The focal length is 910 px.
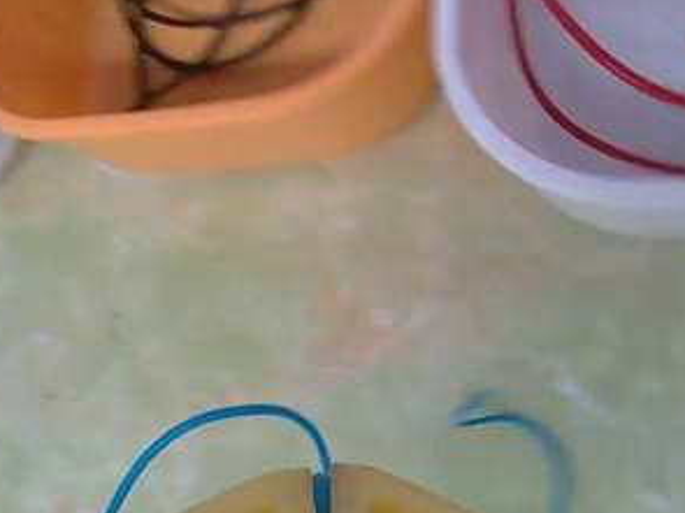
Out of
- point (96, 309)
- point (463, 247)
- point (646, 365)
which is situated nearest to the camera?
point (646, 365)

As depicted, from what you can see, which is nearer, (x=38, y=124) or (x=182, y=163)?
(x=38, y=124)

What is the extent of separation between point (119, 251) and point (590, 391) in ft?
0.545

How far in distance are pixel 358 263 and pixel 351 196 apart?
23mm

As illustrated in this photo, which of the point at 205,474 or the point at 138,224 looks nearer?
the point at 205,474

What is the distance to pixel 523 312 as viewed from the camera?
269mm

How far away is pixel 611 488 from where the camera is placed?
0.249 m

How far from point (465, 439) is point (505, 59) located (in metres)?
0.109

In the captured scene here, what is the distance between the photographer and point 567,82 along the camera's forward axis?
10.91 inches

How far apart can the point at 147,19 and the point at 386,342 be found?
0.161m

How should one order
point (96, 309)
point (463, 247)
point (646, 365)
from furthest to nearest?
1. point (96, 309)
2. point (463, 247)
3. point (646, 365)

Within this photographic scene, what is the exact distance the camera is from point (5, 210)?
13.61 inches

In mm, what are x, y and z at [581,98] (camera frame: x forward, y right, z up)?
(275, 73, 48)

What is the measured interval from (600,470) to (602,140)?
9.1 cm

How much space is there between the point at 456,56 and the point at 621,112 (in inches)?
2.80

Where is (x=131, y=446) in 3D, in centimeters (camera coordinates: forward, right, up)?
(29.9, -6.9, -6.1)

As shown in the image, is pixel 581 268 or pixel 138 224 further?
pixel 138 224

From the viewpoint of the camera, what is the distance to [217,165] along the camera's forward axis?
0.984 feet

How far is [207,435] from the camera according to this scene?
0.955ft

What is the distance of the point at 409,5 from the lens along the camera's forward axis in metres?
0.234

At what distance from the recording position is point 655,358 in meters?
0.254

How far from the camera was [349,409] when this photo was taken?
0.278m

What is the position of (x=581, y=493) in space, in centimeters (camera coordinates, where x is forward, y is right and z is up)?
(25.1, 6.3, -6.2)
